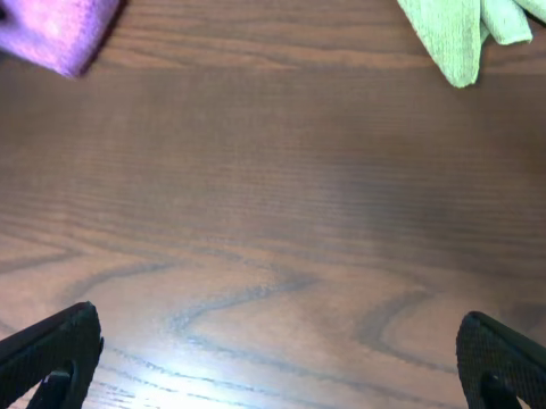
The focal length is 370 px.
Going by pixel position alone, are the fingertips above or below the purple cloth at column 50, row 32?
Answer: below
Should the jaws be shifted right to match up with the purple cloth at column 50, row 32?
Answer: no
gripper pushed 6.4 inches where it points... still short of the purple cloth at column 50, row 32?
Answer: yes
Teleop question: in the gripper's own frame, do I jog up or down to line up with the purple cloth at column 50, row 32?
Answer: up
